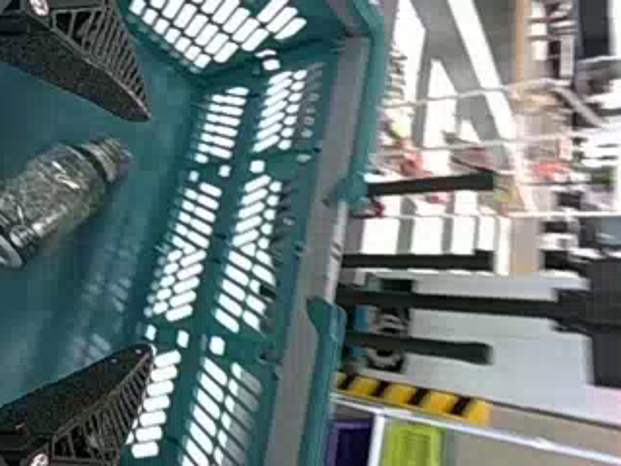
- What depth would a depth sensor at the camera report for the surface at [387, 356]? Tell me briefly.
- Maybe 207.6 centimeters.
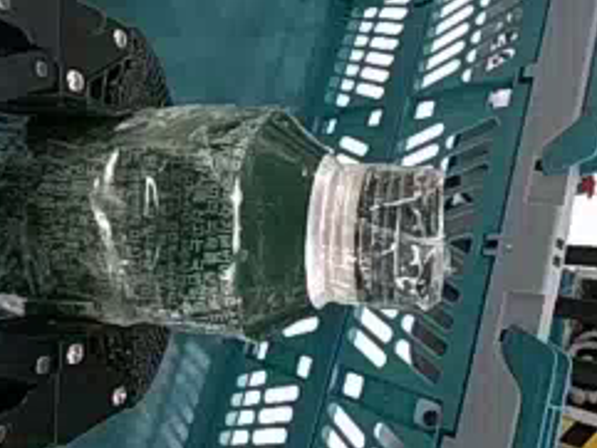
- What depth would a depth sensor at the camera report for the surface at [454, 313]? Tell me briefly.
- Maybe 25.8 centimeters.
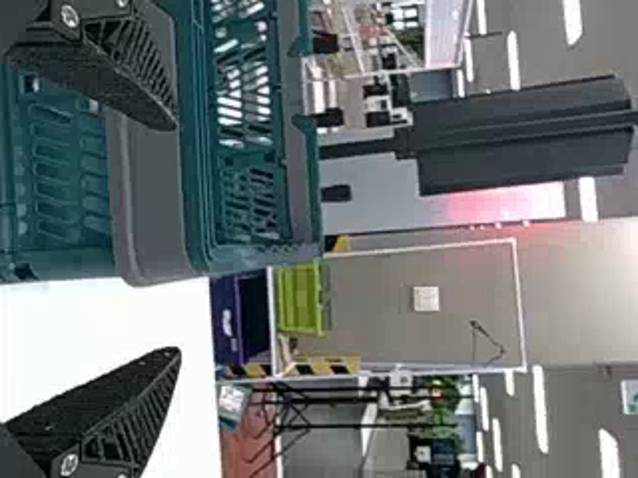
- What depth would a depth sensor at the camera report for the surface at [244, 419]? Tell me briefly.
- Maybe 271.1 centimeters.
